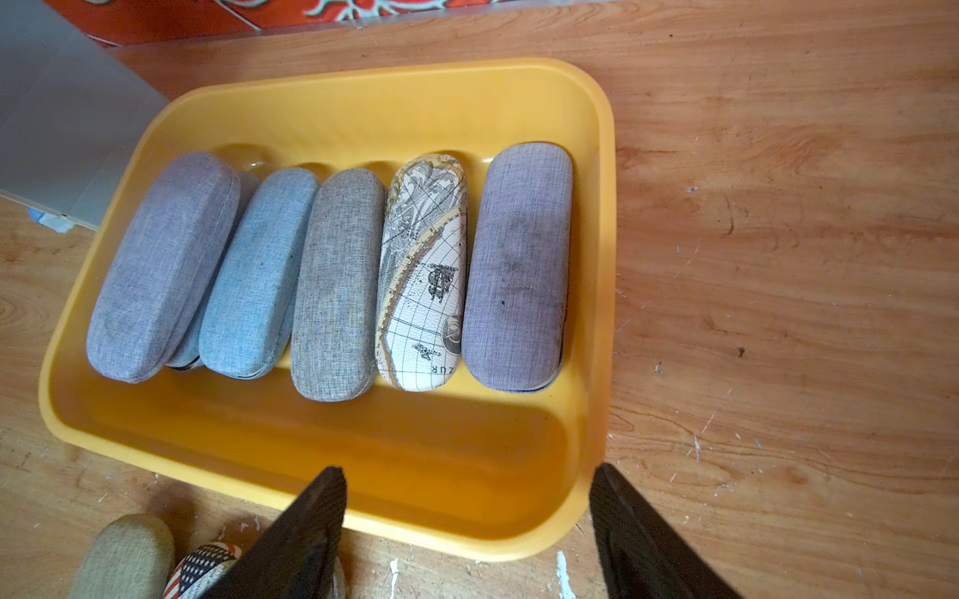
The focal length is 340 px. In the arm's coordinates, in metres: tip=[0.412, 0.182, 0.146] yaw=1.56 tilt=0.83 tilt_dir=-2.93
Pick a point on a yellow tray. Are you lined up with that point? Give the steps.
Yellow tray: pixel (467, 464)
Where the gripper would land if lowered vertically: (519, 451)
Error right in the picture ≈ -0.033 m
Error up in the picture ≈ -0.008 m
Picture right, in the arm's axes = (cos(yaw), sin(yaw)) = (cos(1.56), sin(1.56)) = (0.011, 1.000)
Picture up, in the arm's axes = (-sin(yaw), cos(yaw)) = (-1.000, 0.011)
Move = error right × picture right + error up × picture up = -0.033 × (0.011, 1.000) + (-0.008) × (-1.000, 0.011) = (0.008, -0.033) m
Target = tip + move = (0.412, 0.182) + (0.008, -0.033) = (0.420, 0.149) m
Length of the move = √(0.008² + (-0.033)²) = 0.034 m
Lined up (within 0.02 m)? 0.034 ≥ 0.02, so no
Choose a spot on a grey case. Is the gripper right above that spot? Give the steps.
Grey case: pixel (514, 317)
Where the gripper would land if lowered vertically: (519, 451)
Error right in the picture ≈ 0.004 m
Error up in the picture ≈ 0.071 m
Picture right, in the arm's axes = (cos(yaw), sin(yaw)) = (cos(1.56), sin(1.56)) = (0.011, 1.000)
Picture up, in the arm's axes = (-sin(yaw), cos(yaw)) = (-1.000, 0.011)
Move = error right × picture right + error up × picture up = 0.004 × (0.011, 1.000) + 0.071 × (-1.000, 0.011) = (-0.071, 0.005) m
Target = tip + move = (0.412, 0.182) + (-0.071, 0.005) = (0.341, 0.187) m
Length of the move = √((-0.071)² + 0.005²) = 0.071 m
Lined up (within 0.02 m)? 0.071 ≥ 0.02, so no
